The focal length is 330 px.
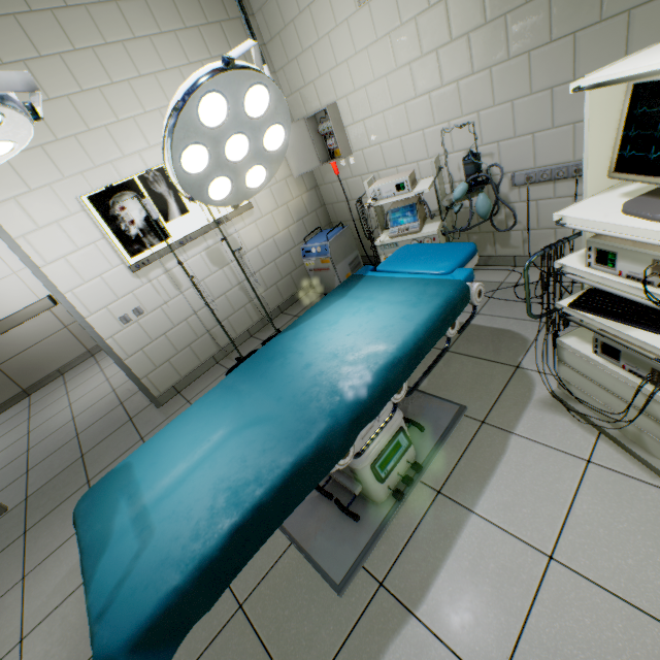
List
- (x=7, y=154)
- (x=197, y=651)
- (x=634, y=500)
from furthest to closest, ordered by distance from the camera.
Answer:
1. (x=197, y=651)
2. (x=634, y=500)
3. (x=7, y=154)

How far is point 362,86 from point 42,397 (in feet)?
19.4

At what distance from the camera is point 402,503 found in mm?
1691

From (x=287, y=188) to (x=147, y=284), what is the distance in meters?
1.95

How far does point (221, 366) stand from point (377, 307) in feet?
8.28

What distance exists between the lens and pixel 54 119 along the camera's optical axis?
2555mm

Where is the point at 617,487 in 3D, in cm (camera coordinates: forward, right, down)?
(144, 125, 68)

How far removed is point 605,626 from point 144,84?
4.44m

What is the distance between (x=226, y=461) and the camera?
3.79 ft

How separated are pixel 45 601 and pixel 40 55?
148 inches

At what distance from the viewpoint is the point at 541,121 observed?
92.6 inches

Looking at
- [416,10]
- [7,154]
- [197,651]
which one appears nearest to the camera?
[7,154]

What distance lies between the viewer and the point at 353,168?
3725mm

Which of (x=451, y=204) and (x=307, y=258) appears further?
(x=307, y=258)

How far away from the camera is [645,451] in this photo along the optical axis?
4.63 feet

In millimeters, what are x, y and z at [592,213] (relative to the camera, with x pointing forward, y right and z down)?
(1212, 964, -426)

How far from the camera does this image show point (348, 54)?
9.82 ft

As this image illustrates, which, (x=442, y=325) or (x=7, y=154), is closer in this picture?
(x=7, y=154)

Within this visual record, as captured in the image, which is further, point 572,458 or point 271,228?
point 271,228

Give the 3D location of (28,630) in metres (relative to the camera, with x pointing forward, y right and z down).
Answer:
(1.91, -1.75, 1.74)

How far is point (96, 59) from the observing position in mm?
2658

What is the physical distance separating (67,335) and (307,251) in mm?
4462

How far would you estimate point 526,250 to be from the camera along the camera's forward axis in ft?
9.74
